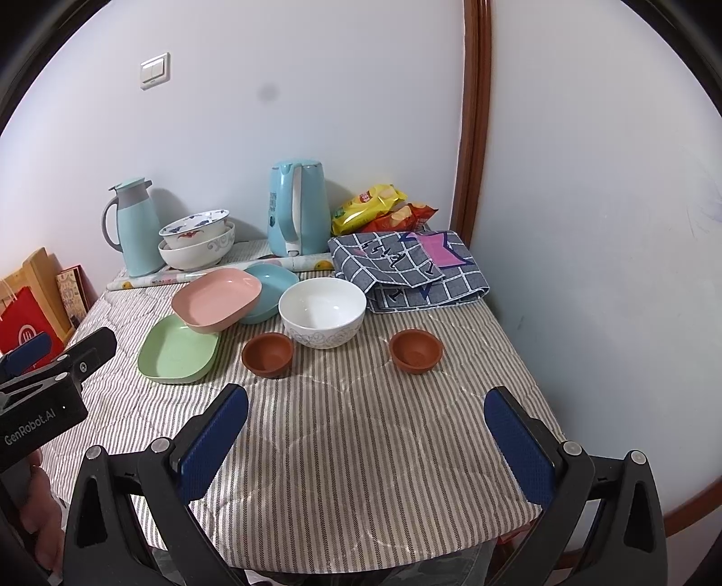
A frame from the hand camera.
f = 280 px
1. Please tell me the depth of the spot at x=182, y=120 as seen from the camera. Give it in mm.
447 millimetres
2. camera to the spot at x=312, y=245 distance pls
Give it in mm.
556 millimetres
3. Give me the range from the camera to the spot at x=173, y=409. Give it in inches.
11.0 inches
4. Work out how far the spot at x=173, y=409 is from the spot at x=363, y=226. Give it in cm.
51.2 centimetres
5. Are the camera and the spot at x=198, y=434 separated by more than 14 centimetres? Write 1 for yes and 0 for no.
0
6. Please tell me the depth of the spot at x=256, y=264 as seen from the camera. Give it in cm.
51.2 centimetres
